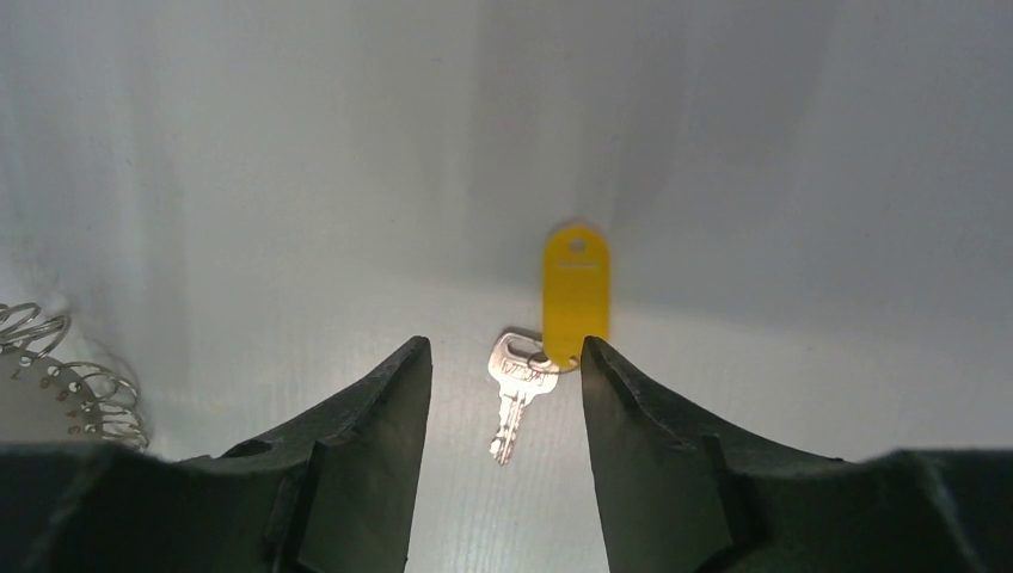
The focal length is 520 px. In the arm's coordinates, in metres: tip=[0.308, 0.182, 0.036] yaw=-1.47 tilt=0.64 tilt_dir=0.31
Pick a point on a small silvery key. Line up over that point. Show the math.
Small silvery key: at (526, 375)
Spot straight below the gripper: (519, 312)
Offset right in the picture ≈ 0.003 m
Offset up in the picture ≈ -0.023 m
Picture right, in the arm's axes = (cos(yaw), sin(yaw)) = (cos(-1.47), sin(-1.47)) = (0.101, -0.995)
Picture up, in the arm's axes = (-sin(yaw), cos(yaw)) = (0.995, 0.101)
Move = offset right × picture right + offset up × picture up = 0.003 × (0.101, -0.995) + (-0.023) × (0.995, 0.101) = (-0.023, -0.005) m
Goal = tip + move = (0.308, 0.182) + (-0.023, -0.005) = (0.285, 0.177) m
Distance to move = √((-0.023)² + (-0.005)²) = 0.024 m
Lined up to begin with (within 0.02 m)? 0.024 ≥ 0.02, so no
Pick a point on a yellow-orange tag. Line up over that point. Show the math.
Yellow-orange tag: at (575, 273)
Spot straight below the gripper: (519, 312)
Offset right in the picture ≈ 0.019 m
Offset up in the picture ≈ 0.015 m
Picture right, in the arm's axes = (cos(yaw), sin(yaw)) = (cos(-1.47), sin(-1.47)) = (0.101, -0.995)
Picture up, in the arm's axes = (-sin(yaw), cos(yaw)) = (0.995, 0.101)
Move = offset right × picture right + offset up × picture up = 0.019 × (0.101, -0.995) + 0.015 × (0.995, 0.101) = (0.017, -0.017) m
Goal = tip + move = (0.308, 0.182) + (0.017, -0.017) = (0.325, 0.165) m
Distance to move = √(0.017² + (-0.017)²) = 0.024 m
Lined up to begin with (within 0.02 m)? 0.024 ≥ 0.02, so no
